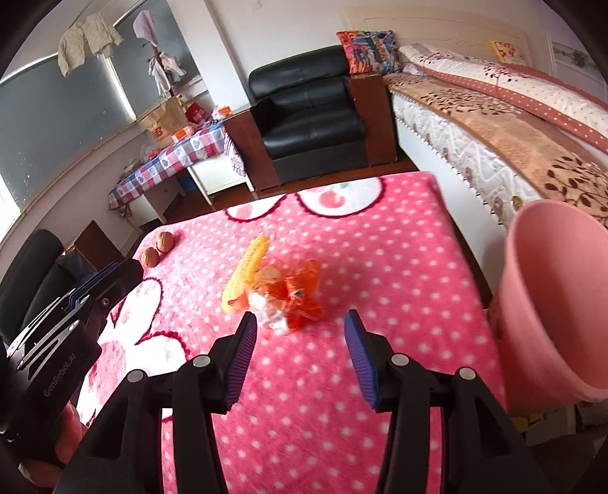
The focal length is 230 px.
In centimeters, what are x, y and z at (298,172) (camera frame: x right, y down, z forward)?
(-2.4, -50.7, 133.2)

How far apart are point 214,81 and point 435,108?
1694 millimetres

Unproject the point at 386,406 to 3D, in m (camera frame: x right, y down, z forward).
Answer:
(0.028, 0.049, 0.063)

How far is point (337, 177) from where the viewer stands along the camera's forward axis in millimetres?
1299

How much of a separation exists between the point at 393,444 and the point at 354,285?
0.570 feet

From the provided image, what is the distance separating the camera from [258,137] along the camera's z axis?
46.50 inches

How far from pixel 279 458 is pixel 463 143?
2.461 feet

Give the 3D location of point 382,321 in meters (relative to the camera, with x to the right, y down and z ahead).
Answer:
(0.066, 0.052, 0.179)

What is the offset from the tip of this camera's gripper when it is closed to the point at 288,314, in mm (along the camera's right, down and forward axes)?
(-12, 7, 51)

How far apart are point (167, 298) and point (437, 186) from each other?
0.398m

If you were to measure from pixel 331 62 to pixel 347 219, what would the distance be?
159.2 cm

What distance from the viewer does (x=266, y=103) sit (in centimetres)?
127.8

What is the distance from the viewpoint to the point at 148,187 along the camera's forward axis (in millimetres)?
1437

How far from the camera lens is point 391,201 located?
0.268 metres

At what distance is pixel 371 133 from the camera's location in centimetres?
112.3

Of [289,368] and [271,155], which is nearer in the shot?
[289,368]

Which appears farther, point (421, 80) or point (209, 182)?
point (209, 182)

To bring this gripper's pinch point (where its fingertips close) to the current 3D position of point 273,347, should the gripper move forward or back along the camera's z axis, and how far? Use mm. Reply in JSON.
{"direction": "forward", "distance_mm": 65}

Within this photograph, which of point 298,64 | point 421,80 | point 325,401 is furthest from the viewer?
point 298,64

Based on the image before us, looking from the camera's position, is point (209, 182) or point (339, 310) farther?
point (209, 182)

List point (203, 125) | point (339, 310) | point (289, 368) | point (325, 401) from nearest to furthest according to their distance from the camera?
point (325, 401) → point (289, 368) → point (339, 310) → point (203, 125)

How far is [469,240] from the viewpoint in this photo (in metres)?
0.608

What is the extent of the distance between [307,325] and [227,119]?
1.305 metres

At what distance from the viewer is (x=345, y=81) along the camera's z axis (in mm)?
1121

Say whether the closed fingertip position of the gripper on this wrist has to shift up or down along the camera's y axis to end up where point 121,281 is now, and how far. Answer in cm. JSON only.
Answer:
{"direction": "up", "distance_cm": 2.2}

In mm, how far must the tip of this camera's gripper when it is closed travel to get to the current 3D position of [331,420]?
83

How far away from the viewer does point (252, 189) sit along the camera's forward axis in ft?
4.959
